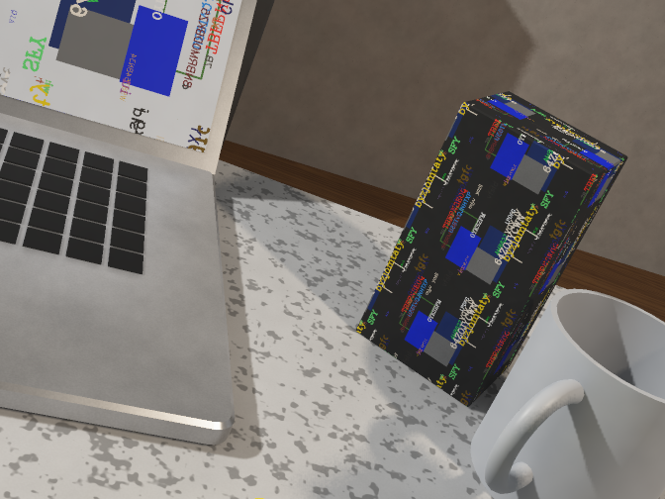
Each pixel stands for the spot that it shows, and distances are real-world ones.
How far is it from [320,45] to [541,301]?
237.6 centimetres

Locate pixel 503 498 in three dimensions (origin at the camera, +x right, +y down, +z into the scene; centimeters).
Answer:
(7.5, 10.9, 41.0)

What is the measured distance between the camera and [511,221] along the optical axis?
1.428 feet

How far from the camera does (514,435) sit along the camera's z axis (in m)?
0.36

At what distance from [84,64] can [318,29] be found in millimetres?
2271

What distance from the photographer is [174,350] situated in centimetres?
40.0

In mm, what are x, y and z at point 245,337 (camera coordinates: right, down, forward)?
(-41, 42, 450)

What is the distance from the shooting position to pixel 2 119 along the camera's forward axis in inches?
20.56

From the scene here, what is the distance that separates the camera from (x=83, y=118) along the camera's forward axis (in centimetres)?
54.2

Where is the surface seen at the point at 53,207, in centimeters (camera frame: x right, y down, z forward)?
(-13.5, -2.0, 46.1)

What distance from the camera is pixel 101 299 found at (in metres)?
0.41

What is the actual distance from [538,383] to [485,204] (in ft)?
0.30

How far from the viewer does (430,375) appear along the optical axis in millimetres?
475

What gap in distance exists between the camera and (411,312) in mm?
473

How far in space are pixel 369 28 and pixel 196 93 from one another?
227.6 centimetres

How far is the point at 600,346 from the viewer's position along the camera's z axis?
1.481 ft

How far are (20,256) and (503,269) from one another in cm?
21.9
